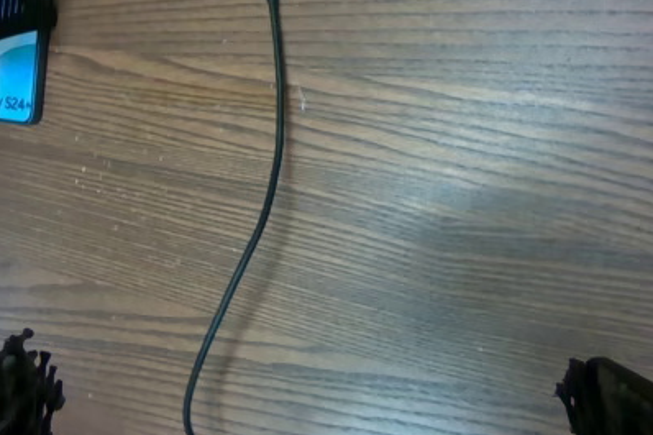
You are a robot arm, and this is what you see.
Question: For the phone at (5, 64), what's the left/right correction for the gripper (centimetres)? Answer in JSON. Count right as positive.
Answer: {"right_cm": -23.0}

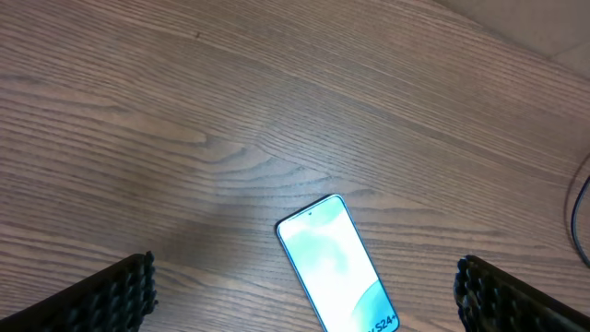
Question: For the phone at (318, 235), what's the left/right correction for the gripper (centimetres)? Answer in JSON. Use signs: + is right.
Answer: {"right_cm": 2.3}

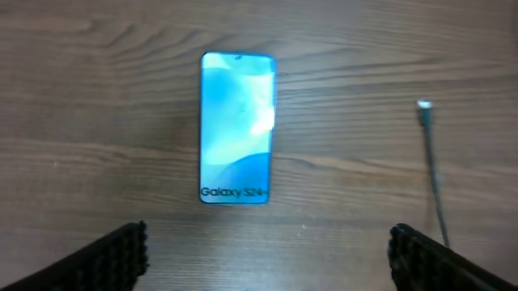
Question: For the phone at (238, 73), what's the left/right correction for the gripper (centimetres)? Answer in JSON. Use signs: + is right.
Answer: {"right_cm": -2.1}

